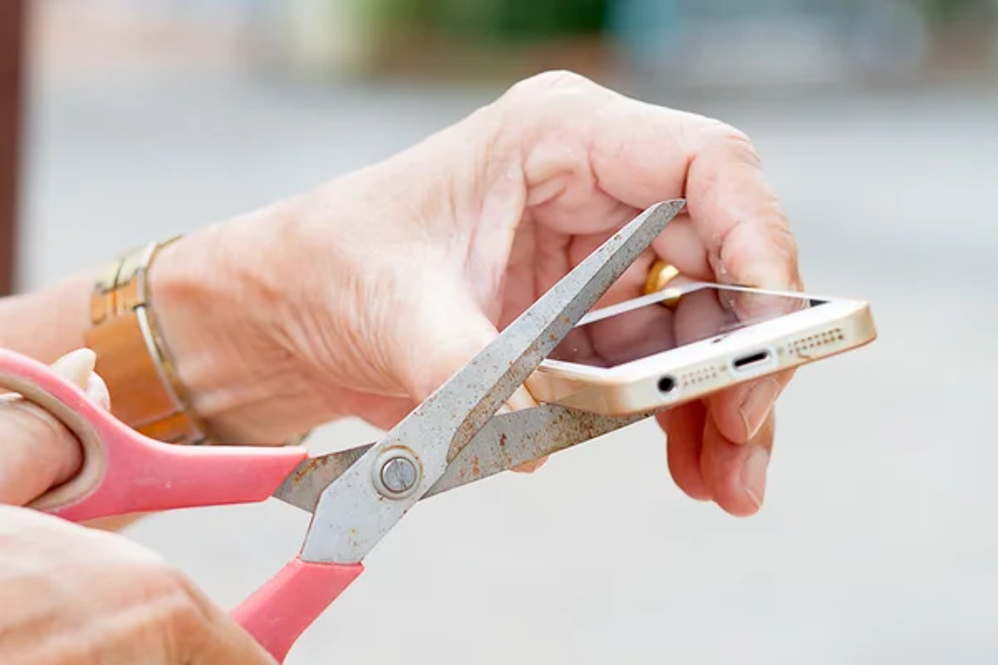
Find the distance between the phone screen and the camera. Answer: ~17.0 inches.
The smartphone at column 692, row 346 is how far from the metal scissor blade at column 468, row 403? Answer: ~1.6 inches.
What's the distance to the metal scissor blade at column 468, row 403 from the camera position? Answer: ~15.6 inches.
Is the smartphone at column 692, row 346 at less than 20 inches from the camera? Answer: Yes.
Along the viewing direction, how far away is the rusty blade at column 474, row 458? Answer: ~15.9 inches.
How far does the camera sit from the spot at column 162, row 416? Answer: ~19.7 inches.
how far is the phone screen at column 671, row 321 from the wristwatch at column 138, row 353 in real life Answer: ~5.1 inches.
